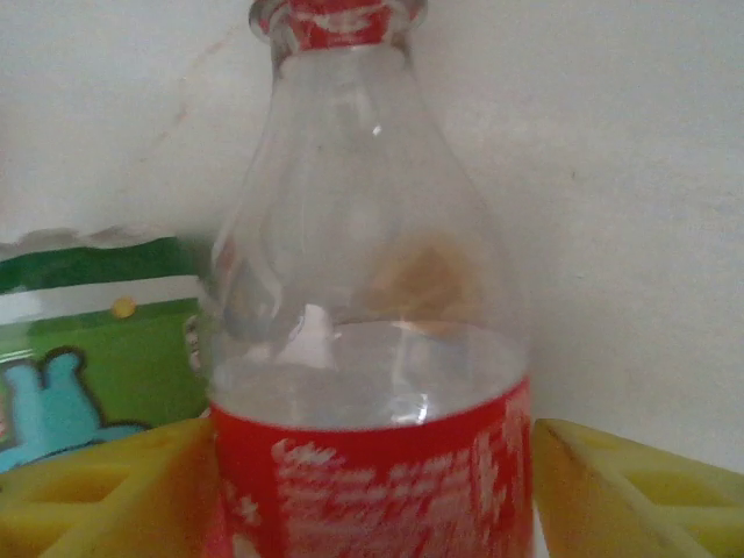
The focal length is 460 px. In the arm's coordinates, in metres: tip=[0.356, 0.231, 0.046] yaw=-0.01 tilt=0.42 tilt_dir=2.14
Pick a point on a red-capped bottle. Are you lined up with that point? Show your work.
Red-capped bottle: at (323, 342)
Spot straight below the gripper: (376, 442)
Error right in the picture: about -0.007 m
Error up in the picture: about 0.024 m
Picture right, in the arm's axes = (cos(yaw), sin(yaw)) = (cos(-0.01), sin(-0.01)) = (1.000, -0.010)
Picture up, in the arm's axes = (-sin(yaw), cos(yaw)) = (0.010, 1.000)
Move = error right * picture right + error up * picture up = -0.007 * (1.000, -0.010) + 0.024 * (0.010, 1.000) = (-0.007, 0.024) m
Goal = tip + move = (0.356, 0.231) + (-0.007, 0.024) = (0.349, 0.255) m
Length of the move = sqrt((-0.007)^2 + 0.024^2) = 0.025 m
Lined up (within 0.02 m)? 0.025 >= 0.02, so no
